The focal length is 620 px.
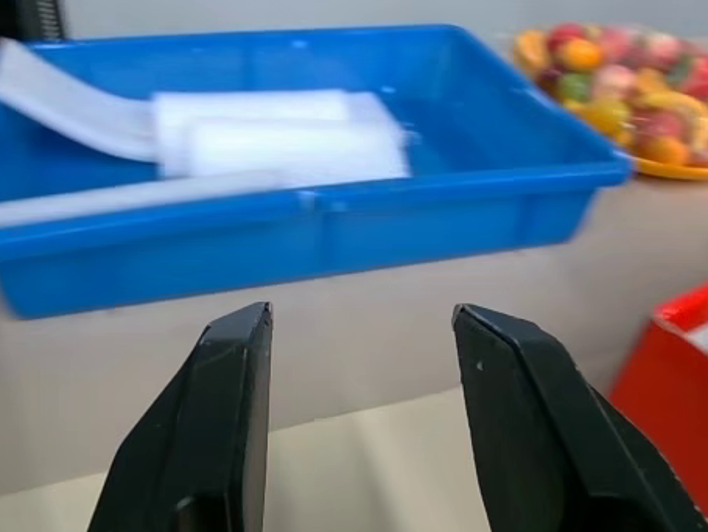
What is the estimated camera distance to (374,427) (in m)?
0.262

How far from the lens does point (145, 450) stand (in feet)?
0.214

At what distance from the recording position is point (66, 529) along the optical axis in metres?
0.210

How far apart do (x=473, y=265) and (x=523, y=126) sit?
123 mm

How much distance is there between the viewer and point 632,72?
0.501 meters

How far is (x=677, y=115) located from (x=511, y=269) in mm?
204

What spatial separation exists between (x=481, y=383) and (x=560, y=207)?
0.294m

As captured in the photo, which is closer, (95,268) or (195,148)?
(95,268)

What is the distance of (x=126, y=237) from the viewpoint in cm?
27.3

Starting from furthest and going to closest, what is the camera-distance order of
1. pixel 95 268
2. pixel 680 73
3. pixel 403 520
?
pixel 680 73 → pixel 95 268 → pixel 403 520

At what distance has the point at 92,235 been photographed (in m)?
0.266

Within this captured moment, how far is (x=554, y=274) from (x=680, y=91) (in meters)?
0.216

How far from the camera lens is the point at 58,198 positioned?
264 mm

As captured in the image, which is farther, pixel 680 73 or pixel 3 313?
pixel 680 73

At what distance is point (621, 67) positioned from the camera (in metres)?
0.498

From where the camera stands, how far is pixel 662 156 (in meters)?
0.448

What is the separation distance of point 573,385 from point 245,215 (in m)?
0.232

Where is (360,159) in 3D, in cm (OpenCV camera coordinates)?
(0.3, -6.8, 39.8)

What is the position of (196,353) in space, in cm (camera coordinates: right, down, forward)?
(-2.0, 1.1, 7.6)

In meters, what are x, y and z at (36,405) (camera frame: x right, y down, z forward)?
(-0.138, 0.060, 0.255)

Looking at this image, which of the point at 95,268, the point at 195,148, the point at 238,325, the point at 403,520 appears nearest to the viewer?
the point at 238,325

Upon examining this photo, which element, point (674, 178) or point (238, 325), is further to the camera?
point (674, 178)

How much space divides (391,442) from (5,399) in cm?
16.9
